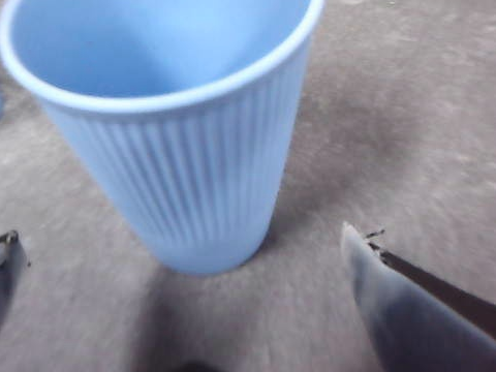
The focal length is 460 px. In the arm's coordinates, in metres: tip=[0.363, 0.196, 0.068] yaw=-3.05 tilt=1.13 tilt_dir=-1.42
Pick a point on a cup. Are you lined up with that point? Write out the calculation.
Cup: at (168, 105)
Spot straight below the gripper: (187, 245)
Gap right in the image ≈ 0.001 m
Gap up in the image ≈ 0.000 m
Image right, in the arm's axes = (cos(yaw), sin(yaw)) = (cos(-3.05), sin(-3.05)) = (-0.996, -0.091)
Image up, in the arm's axes = (-sin(yaw), cos(yaw)) = (0.091, -0.996)
Move = gap right * image right + gap up * image up = 0.001 * (-0.996, -0.091) + 0.000 * (0.091, -0.996) = (-0.001, 0.000) m
New position = tip + move = (0.363, 0.196) + (-0.001, 0.000) = (0.362, 0.196) m
Distance to move = sqrt((-0.001)^2 + 0.000^2) = 0.001 m
Lined up (within 0.02 m)? 0.001 < 0.02, so yes
